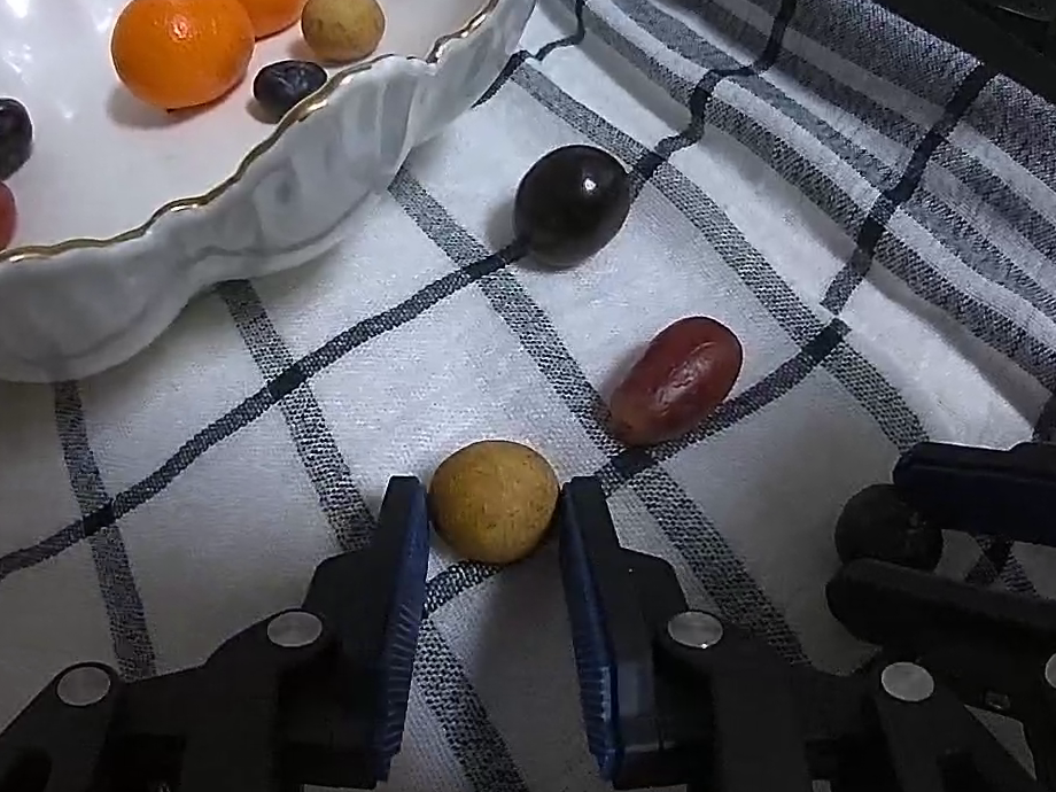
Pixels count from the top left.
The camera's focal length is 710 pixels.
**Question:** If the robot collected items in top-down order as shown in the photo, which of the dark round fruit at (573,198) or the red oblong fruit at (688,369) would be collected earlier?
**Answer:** The dark round fruit

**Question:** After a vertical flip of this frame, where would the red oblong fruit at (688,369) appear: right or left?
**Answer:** Right

